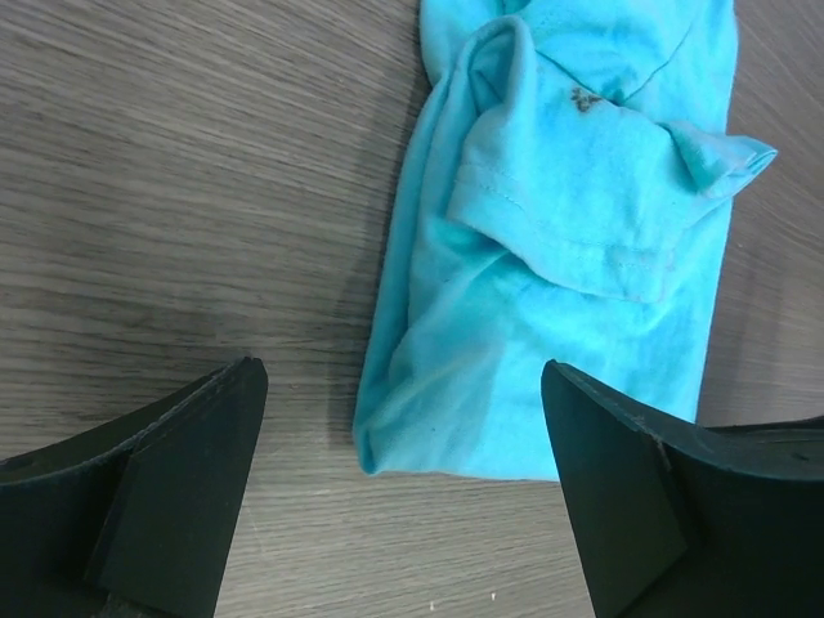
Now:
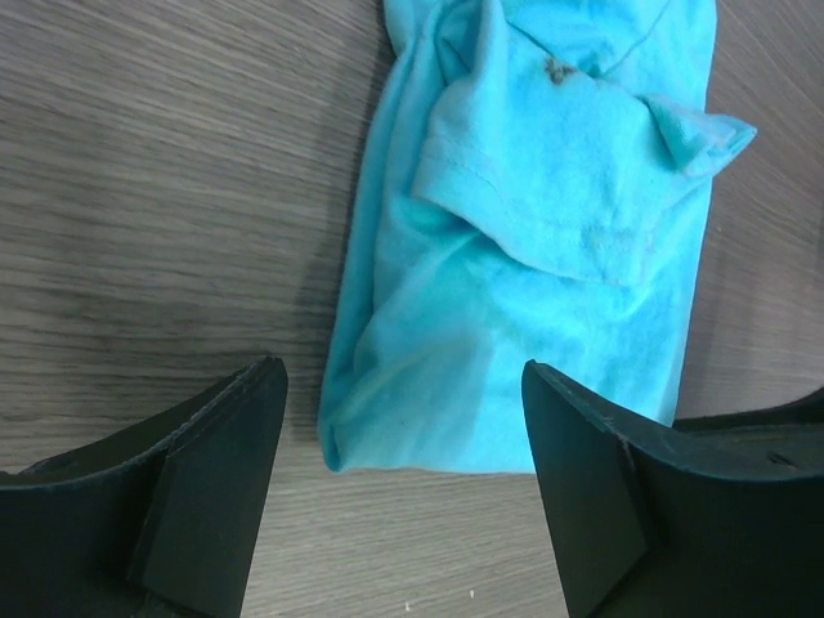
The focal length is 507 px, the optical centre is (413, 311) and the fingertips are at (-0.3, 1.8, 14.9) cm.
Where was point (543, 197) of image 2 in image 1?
[569, 218]
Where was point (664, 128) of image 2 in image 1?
[686, 153]
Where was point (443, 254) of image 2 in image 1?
[474, 271]
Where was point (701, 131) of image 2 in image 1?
[721, 157]
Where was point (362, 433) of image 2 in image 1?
[395, 438]
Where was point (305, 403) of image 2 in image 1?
[343, 409]
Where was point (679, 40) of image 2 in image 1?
[700, 64]
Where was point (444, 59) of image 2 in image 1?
[478, 90]
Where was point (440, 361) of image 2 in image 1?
[470, 372]
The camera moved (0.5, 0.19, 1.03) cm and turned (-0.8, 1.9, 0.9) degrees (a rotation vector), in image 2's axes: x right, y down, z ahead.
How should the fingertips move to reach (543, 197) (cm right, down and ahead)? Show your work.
Same point in image 1: (569, 218)
Lens distortion: small
Corrected for the turn = (569, 218) rotated by (0.8, -1.9, -0.9) degrees = (550, 209)
Parallax in y = 209 - 197 = 12 px
Pixels from centre = 209 - 311 = -102 px
Depth = (focal length · move down - pixels from centre · move ahead) / parallax = (507 · 0.19 - (-102) · 1.03) / 12 = (96.33 - (-105.06)) / 12 = 201.39 / 12 = 16.8 cm
Right of the camera = (x - centre x) · depth / focal length = (543 - 413) · 16.8 / 507 = 4.3 cm
Down from the camera = (y - centre y) · depth / focal length = (197 - 311) · 16.8 / 507 = -3.8 cm
From the fingertips = (right, down, depth) - fingertips = (4.3, -3.8, 16.8) - (-0.3, 1.8, 14.9) = (4.6, -5.6, 1.9) cm
Between the fingers? no
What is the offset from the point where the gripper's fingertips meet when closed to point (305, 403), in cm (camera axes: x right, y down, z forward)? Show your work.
Same point in image 1: (343, 409)
Lens distortion: small
Corrected for the turn = (343, 409) rotated by (0.8, -1.9, -0.9) degrees = (327, 403)
Parallax in x = 327 - 305 = 22 px
Pixels from centre = 327 - 413 = -86 px
Depth = (focal length · move right - pixels from centre · move ahead) / parallax = (507 · 0.5 - (-86) · 1.03) / 22 = (253.5 - (-88.58)) / 22 = 342.08 / 22 = 15.5 cm
Right of the camera = (x - centre x) · depth / focal length = (305 - 413) · 15.5 / 507 = -3.3 cm
Down from the camera = (y - centre y) · depth / focal length = (403 - 311) · 15.5 / 507 = 2.8 cm
From the fingertips = (right, down, depth) - fingertips = (-3.3, 2.8, 15.5) - (-0.3, 1.8, 14.9) = (-3.0, 1.0, 0.6) cm
Between the fingers? maybe
